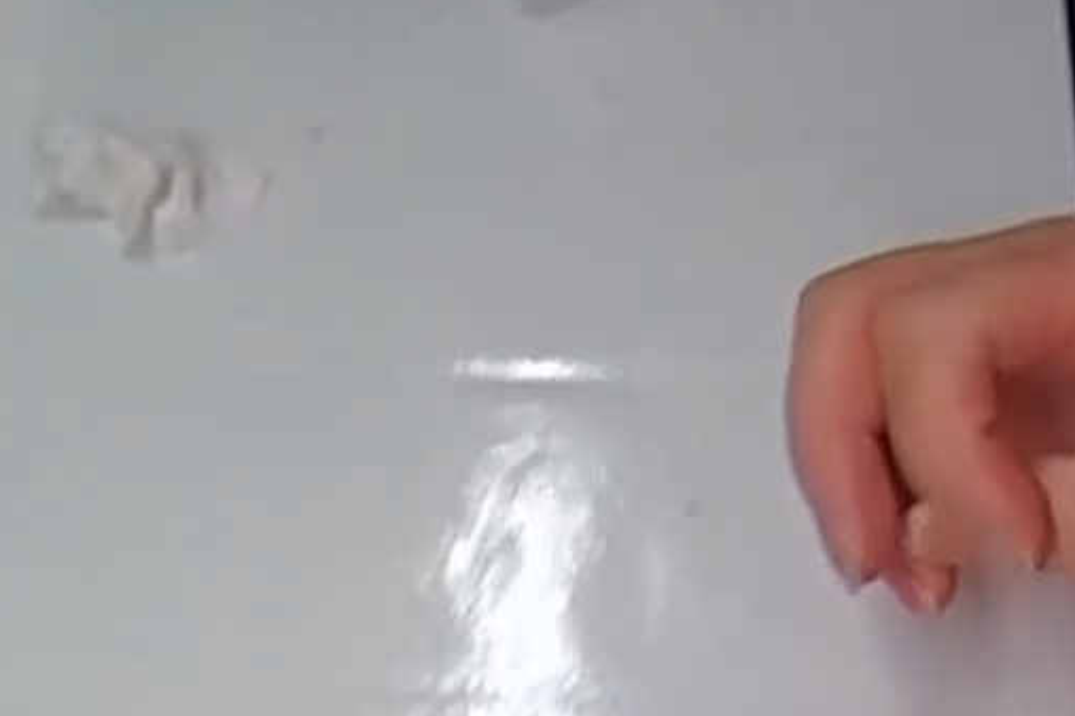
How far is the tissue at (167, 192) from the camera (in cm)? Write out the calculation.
Endpoints: (38, 164), (270, 181)
Actual size ~ 5.5 cm
Apparent size = sqrt((270 - 38)**2 + (181 - 164)**2) = 233 px
Focal length ~ 1690 px
Distance = focal length * actual size / apparent size = 1690 * 5.5 / 233 = 39.9 cm
